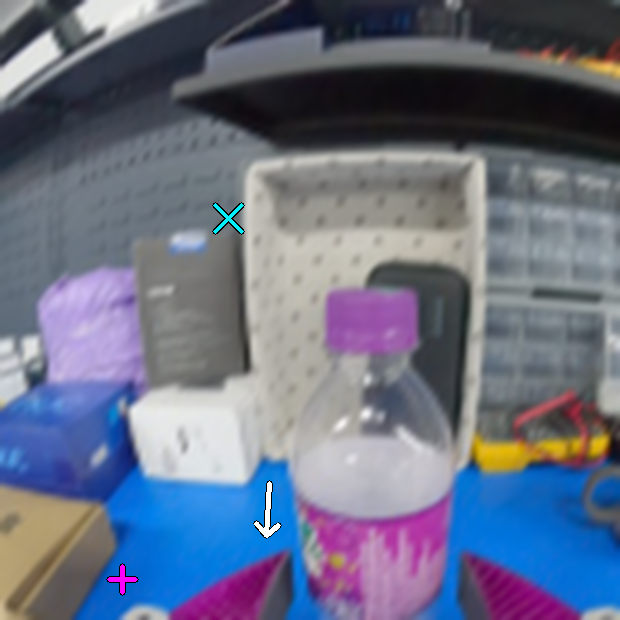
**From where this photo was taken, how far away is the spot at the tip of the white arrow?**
Approximately 13.8 inches.

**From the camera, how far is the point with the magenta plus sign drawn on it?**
That's 11.5 inches.

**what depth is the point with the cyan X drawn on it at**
The point with the cyan X drawn on it sits about 28.7 inches away.

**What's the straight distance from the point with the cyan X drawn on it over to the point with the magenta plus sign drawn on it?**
It's about 23.2 inches.

